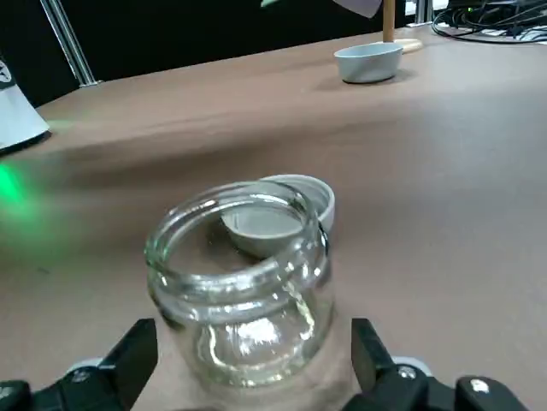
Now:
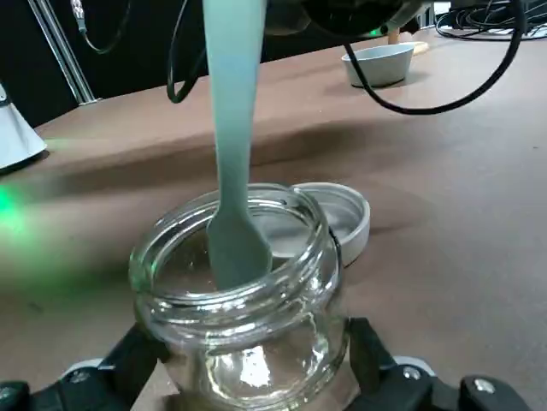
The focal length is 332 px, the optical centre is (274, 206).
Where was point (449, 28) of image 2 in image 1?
[446, 26]
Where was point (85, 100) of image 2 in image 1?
[86, 82]
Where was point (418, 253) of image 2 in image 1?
[375, 238]
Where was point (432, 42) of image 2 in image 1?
[427, 40]
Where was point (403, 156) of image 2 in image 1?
[379, 152]
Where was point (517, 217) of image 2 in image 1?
[464, 211]
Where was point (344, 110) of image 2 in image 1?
[333, 106]
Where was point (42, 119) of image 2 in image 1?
[44, 99]
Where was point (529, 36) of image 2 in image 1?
[518, 39]
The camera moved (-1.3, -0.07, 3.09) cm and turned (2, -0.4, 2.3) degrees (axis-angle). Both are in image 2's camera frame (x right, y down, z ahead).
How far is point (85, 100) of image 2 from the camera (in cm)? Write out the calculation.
In image 1: (86, 82)
Lens distortion: small
With the camera's turn undone = (86, 82) rotated by (-2, 0.4, -2.3) degrees = (87, 103)
Parallax in y = 103 - 100 = 3 px, too small to triangulate
Estimated depth ≈ 112.9 cm
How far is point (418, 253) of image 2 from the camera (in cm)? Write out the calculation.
In image 1: (375, 238)
Lens distortion: small
With the camera's turn undone = (375, 238) rotated by (-2, 0.4, -2.3) degrees = (379, 246)
Parallax in x = 379 - 418 = -39 px
Pixels from centre = 379 - 274 = 105 px
Depth = (focal length × move right - pixels from centre × move ahead) / parallax = (332 × (-1.3) - 105 × 3.09) / (-39) = (-431.6 - 324.45) / (-39) = -756.05 / (-39) = 19.4 cm
